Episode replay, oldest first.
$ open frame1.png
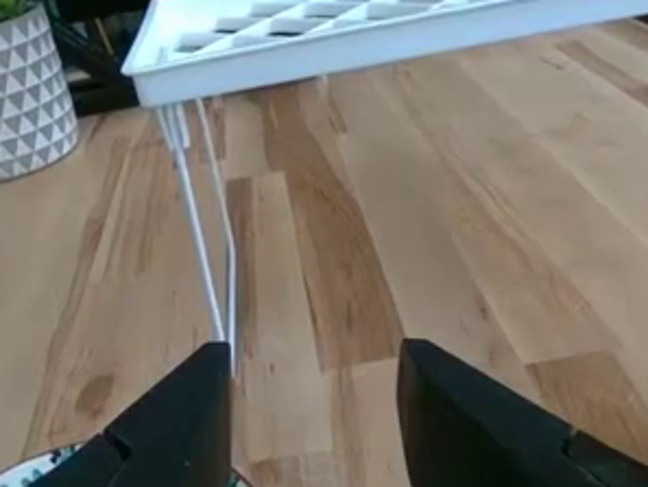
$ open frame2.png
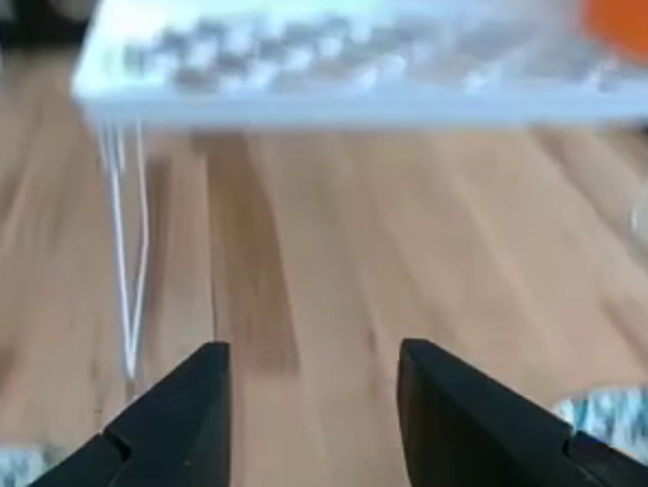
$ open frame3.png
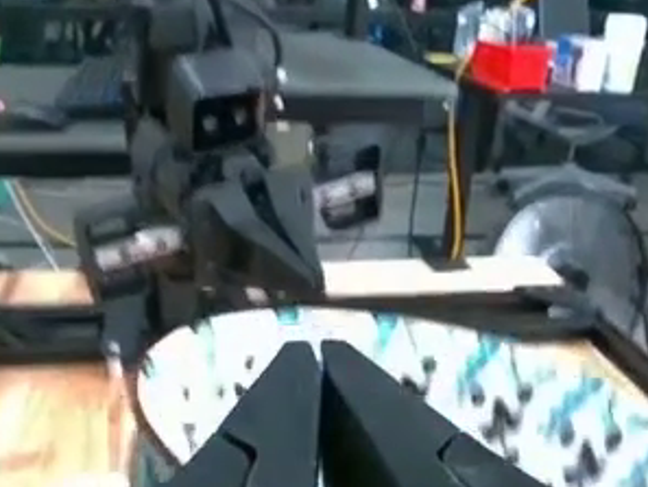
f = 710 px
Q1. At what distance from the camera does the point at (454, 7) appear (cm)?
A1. 381.5 centimeters

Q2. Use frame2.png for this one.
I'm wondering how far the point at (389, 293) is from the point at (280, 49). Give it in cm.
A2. 16.2 centimeters

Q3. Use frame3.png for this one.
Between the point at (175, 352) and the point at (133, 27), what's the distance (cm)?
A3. 29.9 centimeters

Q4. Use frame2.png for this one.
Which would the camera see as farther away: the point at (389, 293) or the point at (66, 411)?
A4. The point at (389, 293)

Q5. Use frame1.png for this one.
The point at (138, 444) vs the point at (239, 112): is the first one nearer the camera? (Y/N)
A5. Y

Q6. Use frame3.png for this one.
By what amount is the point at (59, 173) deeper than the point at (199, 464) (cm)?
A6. 91.3 centimeters

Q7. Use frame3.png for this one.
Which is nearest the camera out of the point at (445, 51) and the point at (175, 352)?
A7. The point at (175, 352)

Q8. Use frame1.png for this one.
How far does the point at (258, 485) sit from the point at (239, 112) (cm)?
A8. 44.2 centimeters

